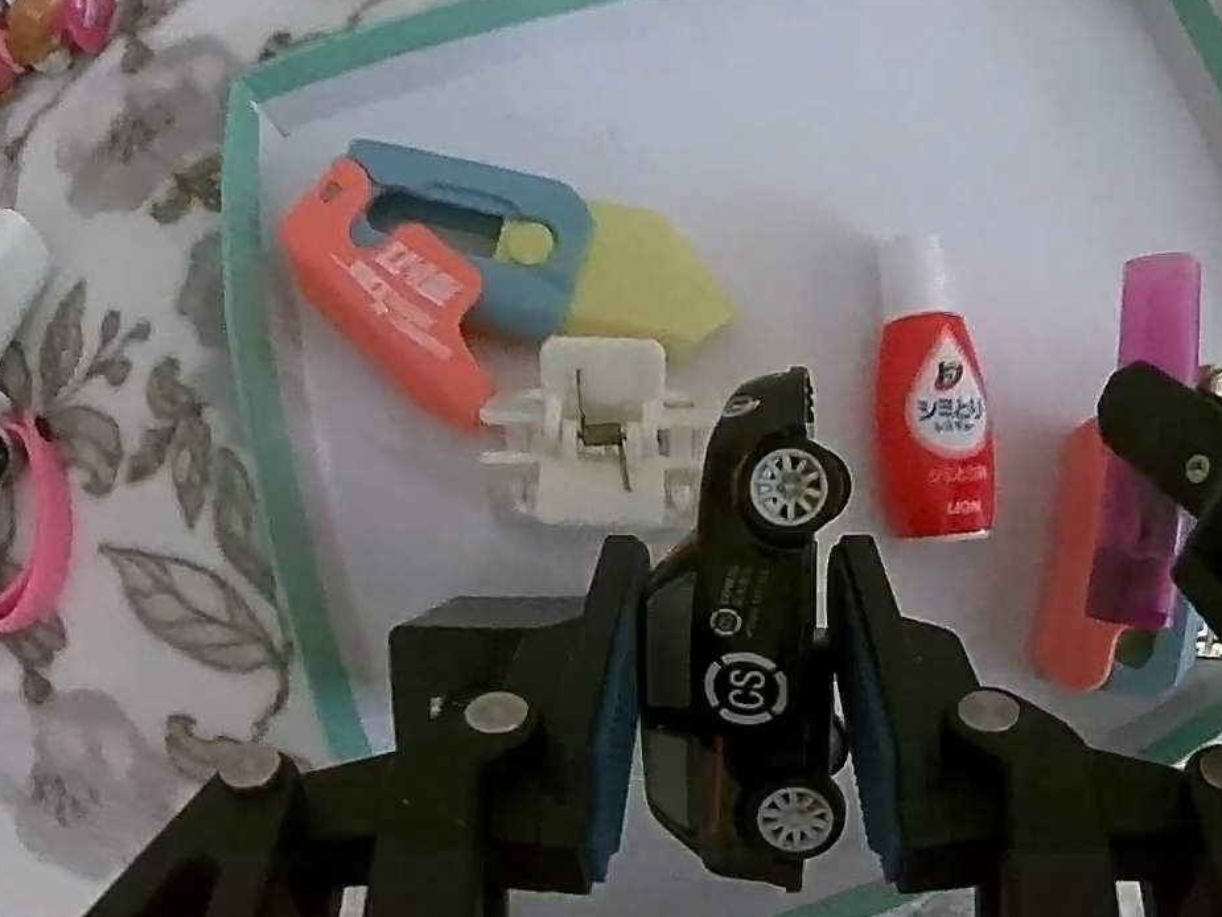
Splitting the photo down the middle, which half would be safe to throw away if the red bottle @ (934, 444) is needed, right or left?
Answer:
Left
Suppose a robot must pull the red bottle @ (934, 444), not push it, so it ends up further off-centre in the image. Which side of the red bottle @ (934, 444) should the gripper hold, right or left?
Answer:
Right
